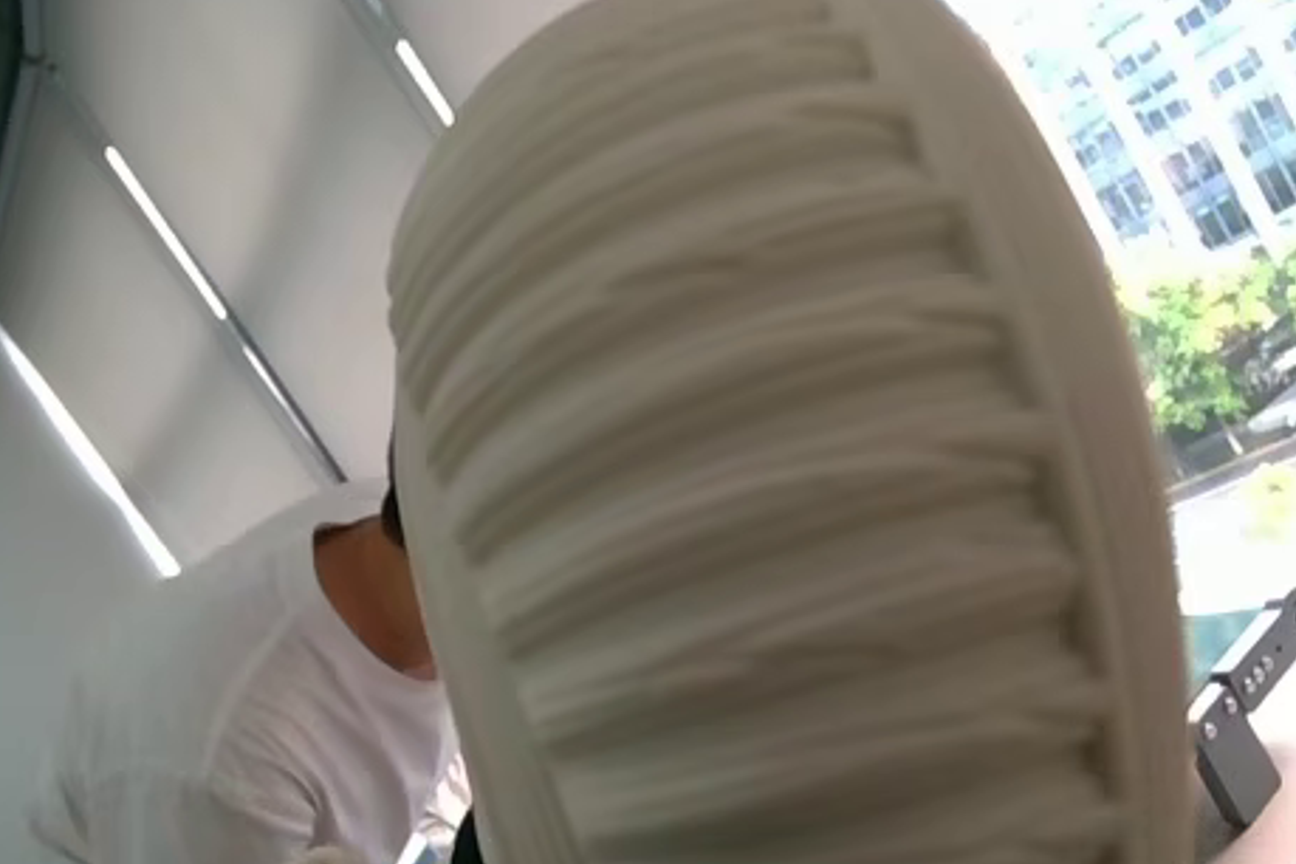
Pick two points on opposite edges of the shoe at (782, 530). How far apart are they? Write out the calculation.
Actual size ≈ 5.9 cm
Edge pixels: (419, 584), (1162, 475)
Size in the image = √((1162 - 419)² + (584 - 475)²) = 751 px
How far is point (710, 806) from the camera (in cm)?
7.6
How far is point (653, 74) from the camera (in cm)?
8.2
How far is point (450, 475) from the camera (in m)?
0.089
